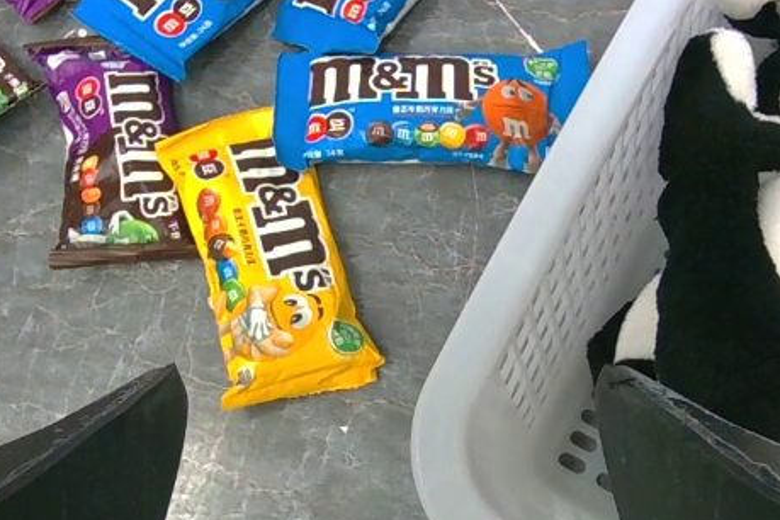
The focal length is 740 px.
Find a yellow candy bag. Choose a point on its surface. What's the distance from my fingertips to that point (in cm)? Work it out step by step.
Where the fingertips would meet: pixel (387, 382), depth ≈ 15.0 cm
Yellow candy bag: pixel (296, 340), depth ≈ 27.9 cm
Forward = object depth - fingertip depth = 27.9 - 15.0 = 12.9 cm
Right of the fingertips ≈ -3.6 cm
Down from the fingertips ≈ -0.1 cm
Distance = √(forward² + right² + down²) = √(12.9² + (-3.6)² + (-0.1)²) = 13.4 cm
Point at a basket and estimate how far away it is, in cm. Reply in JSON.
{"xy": [502, 366], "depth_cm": 20.1}
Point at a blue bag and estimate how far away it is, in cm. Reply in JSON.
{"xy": [386, 109], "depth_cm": 30.5}
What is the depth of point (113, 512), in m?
0.111
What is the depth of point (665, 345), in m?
0.208
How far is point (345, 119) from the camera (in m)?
0.307
